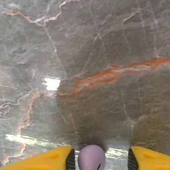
(1) I want to know how far the pale purple earbud at x=90, y=160 is from the camera.
Options: 3.2 inches | 2.0 inches
Solution: 3.2 inches
(2) From this vantage point, how far off is the spot at x=72, y=98?
Options: 1.7 inches | 0.8 inches | 3.3 inches
Solution: 3.3 inches
(3) I'd like the distance from the camera to the spot at x=85, y=12.
Options: 2.6 inches | 4.6 inches
Solution: 2.6 inches
(4) Depth estimate for the spot at x=17, y=18, please.
Options: 2.9 inches | 19.8 inches | 5.5 inches | 10.5 inches
Solution: 2.9 inches
(5) Depth to the spot at x=85, y=67, please.
Options: 0.4 inches | 3.0 inches | 1.5 inches | 0.7 inches
Solution: 3.0 inches
